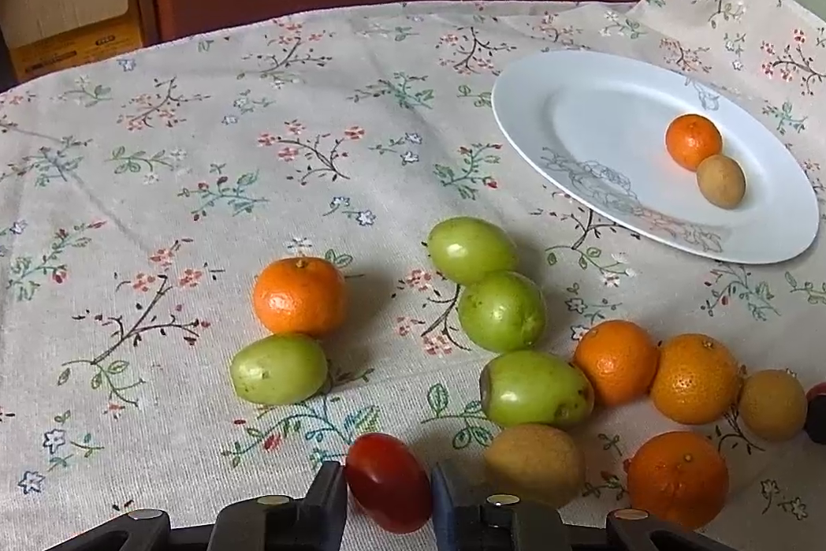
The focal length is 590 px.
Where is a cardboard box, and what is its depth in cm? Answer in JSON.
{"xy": [66, 11], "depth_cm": 39.6}
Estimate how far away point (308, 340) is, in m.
0.191
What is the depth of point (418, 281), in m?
0.235
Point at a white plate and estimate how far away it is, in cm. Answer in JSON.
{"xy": [591, 117], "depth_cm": 32.1}
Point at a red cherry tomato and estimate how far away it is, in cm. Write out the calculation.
Location: (385, 477)
Opposite edges: (356, 440), (421, 527)
Size in pixels = sqrt((421 - 356)**2 + (527 - 440)**2) = 109 px
Real size ~ 2.9 cm
Depth = focal length * real size / size in pixels = 590 * 2.9 / 109 = 15.7 cm
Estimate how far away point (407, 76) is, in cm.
34.1
